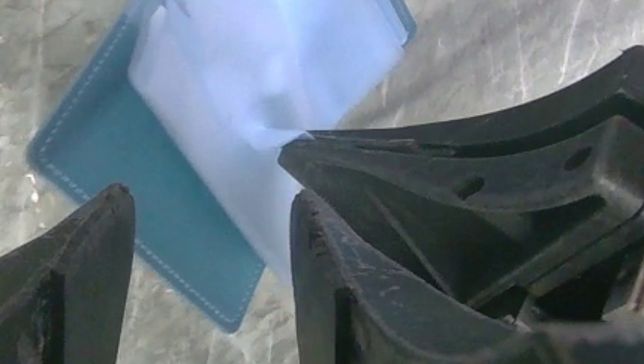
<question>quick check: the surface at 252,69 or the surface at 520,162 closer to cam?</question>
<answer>the surface at 520,162</answer>
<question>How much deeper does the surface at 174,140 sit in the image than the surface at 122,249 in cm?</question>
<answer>9.7 cm</answer>
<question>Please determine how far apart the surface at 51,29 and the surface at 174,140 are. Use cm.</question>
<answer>5.8 cm</answer>
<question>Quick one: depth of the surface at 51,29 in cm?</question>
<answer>19.1 cm</answer>
